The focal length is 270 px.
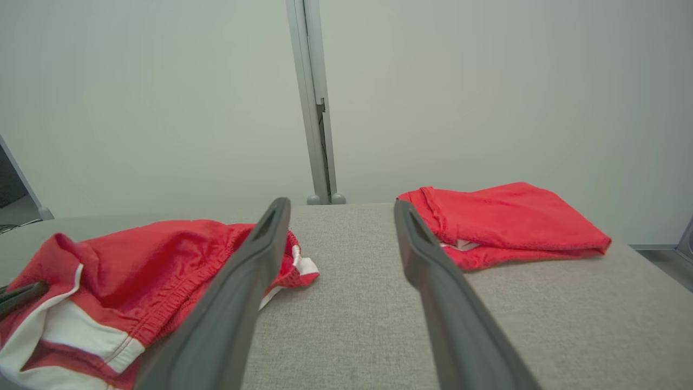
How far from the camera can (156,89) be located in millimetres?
652

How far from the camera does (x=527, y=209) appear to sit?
12.57 inches

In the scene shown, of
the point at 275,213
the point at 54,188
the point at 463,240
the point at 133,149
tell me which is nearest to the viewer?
the point at 275,213

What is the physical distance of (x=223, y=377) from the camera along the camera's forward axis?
52 millimetres

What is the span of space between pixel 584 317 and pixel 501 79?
524mm

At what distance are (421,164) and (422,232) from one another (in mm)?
619

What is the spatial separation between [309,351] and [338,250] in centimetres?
12.6

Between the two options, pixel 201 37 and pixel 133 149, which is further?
pixel 133 149

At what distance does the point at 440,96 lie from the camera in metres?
0.60

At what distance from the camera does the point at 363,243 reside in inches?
12.92

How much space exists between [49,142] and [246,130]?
63.5cm

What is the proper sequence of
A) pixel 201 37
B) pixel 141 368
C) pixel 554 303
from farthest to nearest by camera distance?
pixel 201 37, pixel 554 303, pixel 141 368

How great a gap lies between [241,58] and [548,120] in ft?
2.38

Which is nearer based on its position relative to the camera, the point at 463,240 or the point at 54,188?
the point at 463,240

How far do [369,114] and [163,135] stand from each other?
1.819ft

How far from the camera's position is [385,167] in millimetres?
690

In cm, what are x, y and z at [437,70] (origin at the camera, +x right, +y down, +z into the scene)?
(20.6, -26.9, 57.7)

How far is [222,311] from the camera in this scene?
62 millimetres

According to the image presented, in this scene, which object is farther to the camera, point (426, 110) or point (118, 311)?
point (426, 110)

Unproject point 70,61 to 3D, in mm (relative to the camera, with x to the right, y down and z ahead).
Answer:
(-703, -334, 636)

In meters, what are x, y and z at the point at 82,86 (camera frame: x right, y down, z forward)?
(-0.693, -0.277, 0.665)

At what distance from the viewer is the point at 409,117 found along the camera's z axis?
0.63 metres

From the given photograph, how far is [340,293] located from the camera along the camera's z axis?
257mm
